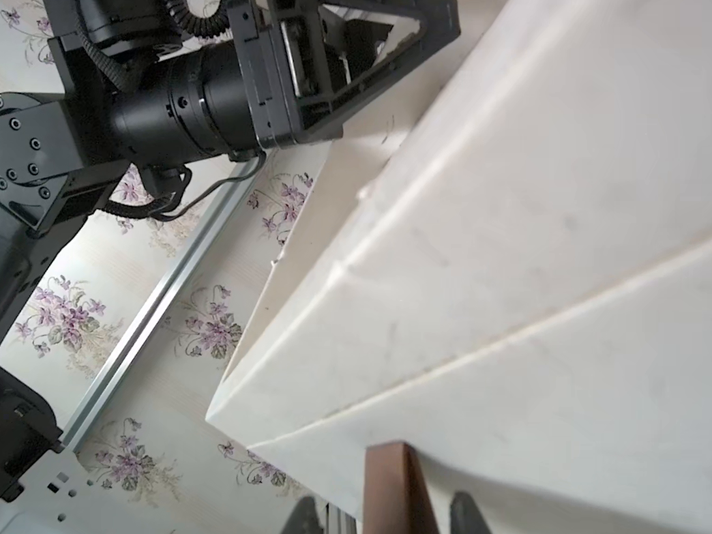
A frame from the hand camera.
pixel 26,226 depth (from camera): 28.8 centimeters
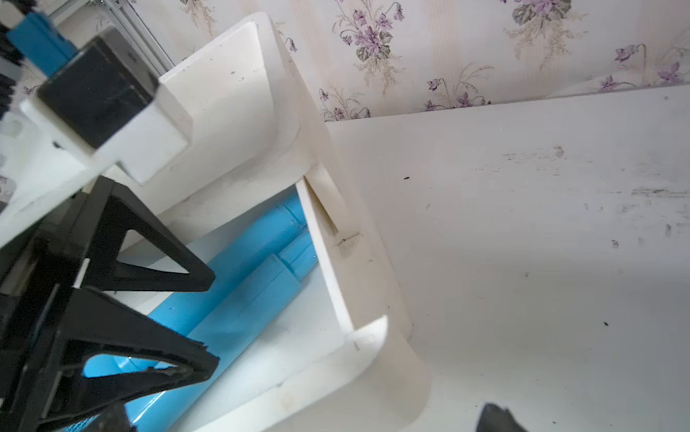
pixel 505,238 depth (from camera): 40.9 centimeters
